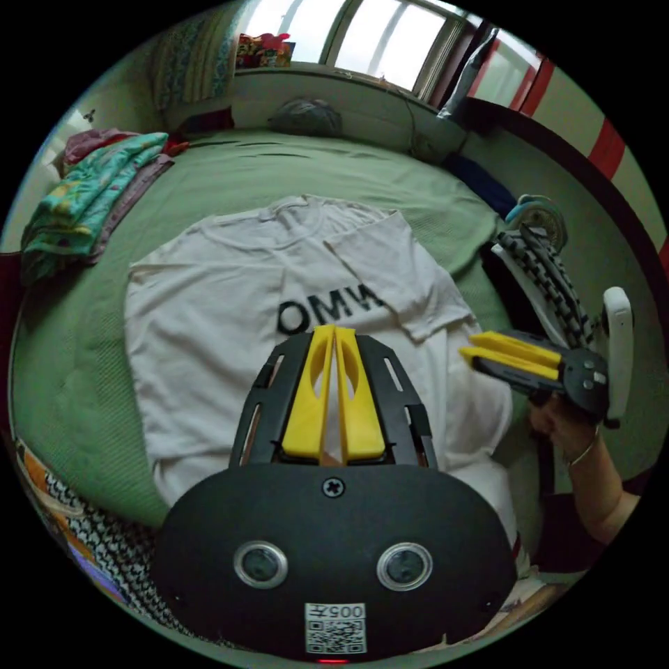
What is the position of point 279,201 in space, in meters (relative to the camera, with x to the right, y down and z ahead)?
(-0.128, -0.303, 0.354)

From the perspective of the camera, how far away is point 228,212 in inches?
12.69

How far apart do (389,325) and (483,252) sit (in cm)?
42.3

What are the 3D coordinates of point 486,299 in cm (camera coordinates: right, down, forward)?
(37.4, -10.3, 40.0)

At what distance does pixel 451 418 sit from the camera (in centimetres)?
25.2

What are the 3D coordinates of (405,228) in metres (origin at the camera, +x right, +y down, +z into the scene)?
(0.159, -0.260, 0.396)

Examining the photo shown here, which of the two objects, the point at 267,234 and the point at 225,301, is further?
the point at 267,234

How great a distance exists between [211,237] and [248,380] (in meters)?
0.266

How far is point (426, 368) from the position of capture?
11.06 inches

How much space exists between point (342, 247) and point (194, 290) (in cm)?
25.4

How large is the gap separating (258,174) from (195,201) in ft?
0.692

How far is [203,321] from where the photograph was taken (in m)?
0.215

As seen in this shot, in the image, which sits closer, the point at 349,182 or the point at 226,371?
the point at 226,371

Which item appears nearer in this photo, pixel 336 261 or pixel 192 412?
pixel 192 412

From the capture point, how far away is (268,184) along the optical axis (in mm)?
399

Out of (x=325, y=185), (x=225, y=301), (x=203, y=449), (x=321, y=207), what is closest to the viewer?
(x=203, y=449)

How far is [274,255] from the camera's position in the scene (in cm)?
28.4

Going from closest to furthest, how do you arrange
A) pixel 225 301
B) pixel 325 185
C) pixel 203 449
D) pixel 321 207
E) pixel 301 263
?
1. pixel 203 449
2. pixel 225 301
3. pixel 301 263
4. pixel 321 207
5. pixel 325 185

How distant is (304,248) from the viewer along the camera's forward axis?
304 millimetres

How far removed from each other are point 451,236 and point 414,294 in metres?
0.341

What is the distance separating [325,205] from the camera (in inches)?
15.07

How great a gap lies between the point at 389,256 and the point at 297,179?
14.51 inches

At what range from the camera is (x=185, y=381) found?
193 mm
